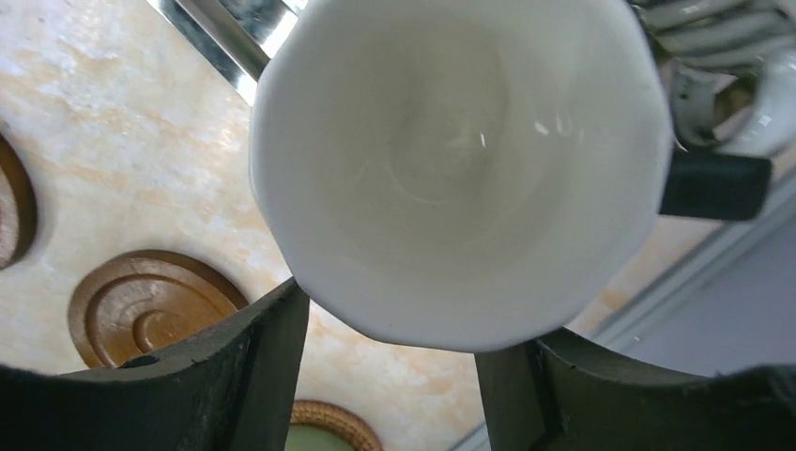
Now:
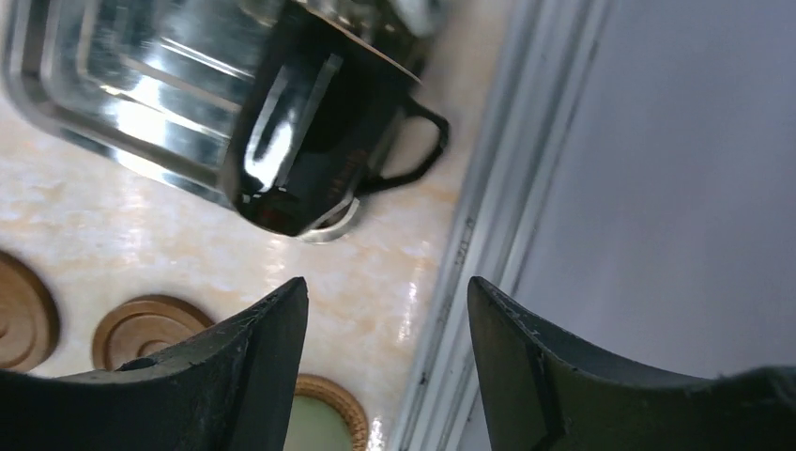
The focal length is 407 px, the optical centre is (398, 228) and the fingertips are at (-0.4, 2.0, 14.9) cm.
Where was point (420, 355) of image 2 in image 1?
[477, 434]
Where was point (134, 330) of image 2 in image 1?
[141, 293]
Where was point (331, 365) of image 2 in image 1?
[376, 408]
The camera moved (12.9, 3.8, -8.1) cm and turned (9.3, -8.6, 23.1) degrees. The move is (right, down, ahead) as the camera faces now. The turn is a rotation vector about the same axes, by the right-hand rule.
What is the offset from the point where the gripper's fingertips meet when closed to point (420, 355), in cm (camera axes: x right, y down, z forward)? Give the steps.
Match in image 1: (477, 434)
Lens distortion: small
With the camera's turn undone = (477, 434) rotated by (-9.3, 8.6, -23.1) degrees = (656, 469)
Shift in x = 656 - 420 = 236 px
Pixels from centre = 656 - 398 = 258 px
Depth = (focal length * move right - pixels from centre * move ahead) / shift = (407 * 12.9 - 258 * (-8.1)) / 236 = (5250.3 - (-2089.8)) / 236 = 7340.1 / 236 = 31.1 cm
Right of the camera = (x - centre x) * depth / focal length = (420 - 398) * 31.1 / 407 = 1.7 cm
Down from the camera = (y - centre y) * depth / focal length = (355 - 228) * 31.1 / 407 = 9.7 cm
From the fingertips = (right, down, depth) - fingertips = (1.7, 9.7, 31.1) - (-0.4, 2.0, 14.9) = (2.1, 7.7, 16.2) cm
Would the fingertips close on that exact spot? no
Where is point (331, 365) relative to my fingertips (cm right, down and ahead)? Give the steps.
Match in image 1: (376, 408)
Lens distortion: small
With the camera's turn undone = (376, 408) rotated by (-9.3, 8.6, -23.1) degrees = (531, 477)
Shift in x = 531 - 331 = 200 px
Pixels from centre = 531 - 398 = 133 px
Depth = (focal length * move right - pixels from centre * move ahead) / shift = (407 * 12.9 - 133 * (-8.1)) / 200 = (5250.3 - (-1077.3)) / 200 = 6327.6 / 200 = 31.6 cm
Right of the camera = (x - centre x) * depth / focal length = (331 - 398) * 31.6 / 407 = -5.2 cm
Down from the camera = (y - centre y) * depth / focal length = (365 - 228) * 31.6 / 407 = 10.6 cm
From the fingertips = (right, down, depth) - fingertips = (-5.2, 10.6, 31.6) - (-0.4, 2.0, 14.9) = (-4.8, 8.6, 16.7) cm
Would the fingertips close on that exact spot? no
